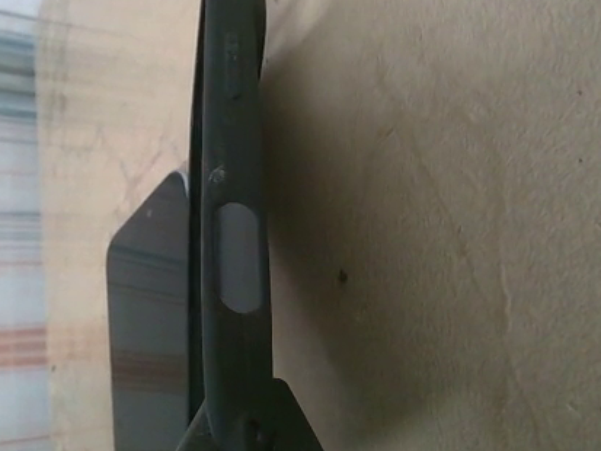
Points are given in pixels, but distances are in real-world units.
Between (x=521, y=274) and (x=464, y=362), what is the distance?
0.80 inches

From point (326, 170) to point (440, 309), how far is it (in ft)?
0.151

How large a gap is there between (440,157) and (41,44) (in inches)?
17.41

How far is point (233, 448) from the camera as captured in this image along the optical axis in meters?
0.072

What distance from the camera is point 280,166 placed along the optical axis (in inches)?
6.27

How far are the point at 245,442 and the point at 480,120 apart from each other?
0.070 m

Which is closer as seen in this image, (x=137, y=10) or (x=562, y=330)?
(x=562, y=330)

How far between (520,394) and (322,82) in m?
0.085

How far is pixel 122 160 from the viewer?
0.271 metres

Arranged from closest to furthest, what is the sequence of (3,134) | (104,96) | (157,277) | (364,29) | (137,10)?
(364,29), (157,277), (137,10), (104,96), (3,134)

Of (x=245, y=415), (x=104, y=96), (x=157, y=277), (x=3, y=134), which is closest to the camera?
(x=245, y=415)

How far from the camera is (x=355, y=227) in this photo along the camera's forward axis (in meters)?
0.133

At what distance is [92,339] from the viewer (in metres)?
0.304

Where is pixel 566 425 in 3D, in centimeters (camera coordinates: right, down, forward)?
(4.1, 3.1, 9.3)

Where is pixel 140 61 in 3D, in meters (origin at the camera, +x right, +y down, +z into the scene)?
(-0.074, -0.075, 0.256)

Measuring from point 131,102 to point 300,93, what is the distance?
139 millimetres

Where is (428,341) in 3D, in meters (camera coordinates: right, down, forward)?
(0.025, 0.023, 0.115)

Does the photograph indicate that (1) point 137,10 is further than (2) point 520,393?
Yes

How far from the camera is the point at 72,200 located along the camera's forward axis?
35.1 cm

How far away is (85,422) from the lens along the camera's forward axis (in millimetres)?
313

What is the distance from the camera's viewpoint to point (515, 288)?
100mm

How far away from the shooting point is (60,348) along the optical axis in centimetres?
36.5

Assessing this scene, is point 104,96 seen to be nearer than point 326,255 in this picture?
No
